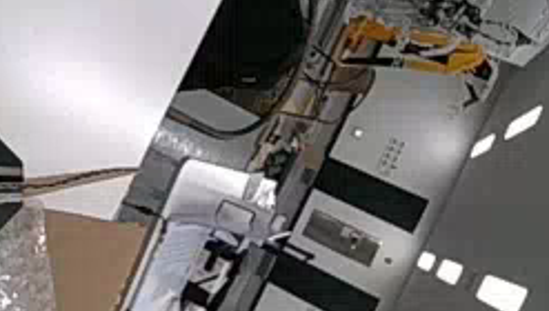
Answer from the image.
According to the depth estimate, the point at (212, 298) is 5 feet from the camera.
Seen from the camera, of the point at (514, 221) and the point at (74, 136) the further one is the point at (514, 221).
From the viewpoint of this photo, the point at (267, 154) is 17 feet away.
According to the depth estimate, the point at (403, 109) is 31 feet from the camera.
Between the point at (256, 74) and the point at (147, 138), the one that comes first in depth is the point at (147, 138).
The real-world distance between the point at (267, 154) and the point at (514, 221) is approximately 9 feet.
